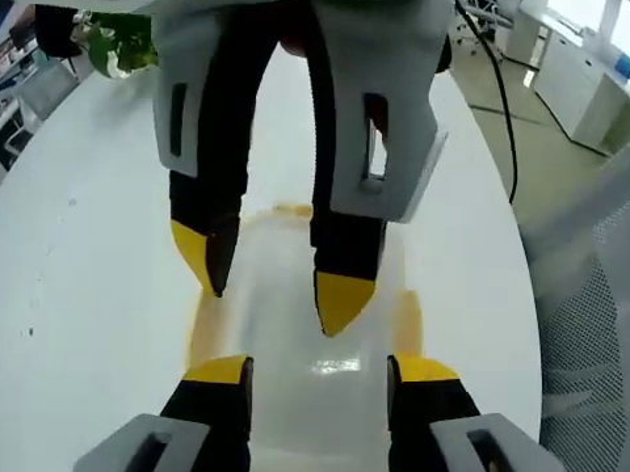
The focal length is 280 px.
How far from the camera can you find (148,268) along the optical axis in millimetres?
255

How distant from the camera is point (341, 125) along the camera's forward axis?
0.069m

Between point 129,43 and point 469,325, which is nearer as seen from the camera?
point 469,325

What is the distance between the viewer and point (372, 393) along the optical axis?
7.30 inches

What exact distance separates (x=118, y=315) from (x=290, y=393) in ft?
0.634

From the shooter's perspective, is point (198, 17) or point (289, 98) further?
point (289, 98)

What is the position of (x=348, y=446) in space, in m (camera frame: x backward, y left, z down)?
(-0.165, -0.022, 0.159)

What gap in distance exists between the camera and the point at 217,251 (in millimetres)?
121

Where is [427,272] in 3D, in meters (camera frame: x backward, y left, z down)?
(-0.234, -0.100, 0.033)

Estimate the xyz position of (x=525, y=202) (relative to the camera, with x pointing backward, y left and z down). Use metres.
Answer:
(-1.202, -1.152, -0.177)

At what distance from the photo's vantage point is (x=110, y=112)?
464mm

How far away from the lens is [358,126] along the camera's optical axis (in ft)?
0.224

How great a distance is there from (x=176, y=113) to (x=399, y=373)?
0.404ft

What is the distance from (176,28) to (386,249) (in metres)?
0.231

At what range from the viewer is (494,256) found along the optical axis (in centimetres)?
23.4

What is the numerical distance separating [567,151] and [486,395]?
7.555 feet

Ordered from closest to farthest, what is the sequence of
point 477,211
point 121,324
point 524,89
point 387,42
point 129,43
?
point 387,42 → point 121,324 → point 477,211 → point 129,43 → point 524,89

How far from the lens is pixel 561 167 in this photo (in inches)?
52.01

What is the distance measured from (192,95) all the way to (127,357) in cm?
25.3

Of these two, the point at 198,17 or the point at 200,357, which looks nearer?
the point at 198,17

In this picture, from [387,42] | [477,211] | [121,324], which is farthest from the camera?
[477,211]

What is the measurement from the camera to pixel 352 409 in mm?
180

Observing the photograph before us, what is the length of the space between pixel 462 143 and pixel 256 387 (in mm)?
365
